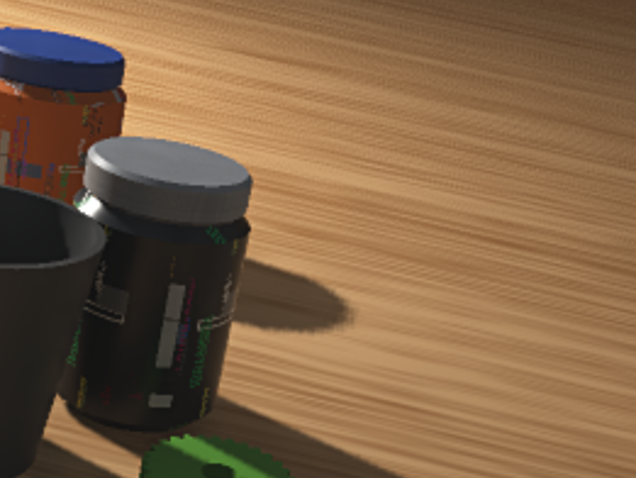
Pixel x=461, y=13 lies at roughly 202.4 cm from the camera.
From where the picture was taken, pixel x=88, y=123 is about 61.3 cm away.
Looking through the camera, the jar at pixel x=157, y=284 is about 43.3 cm away.
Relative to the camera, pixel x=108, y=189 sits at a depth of 43.2 cm.
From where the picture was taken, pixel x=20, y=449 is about 40.3 cm away.
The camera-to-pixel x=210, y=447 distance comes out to 41.9 cm.
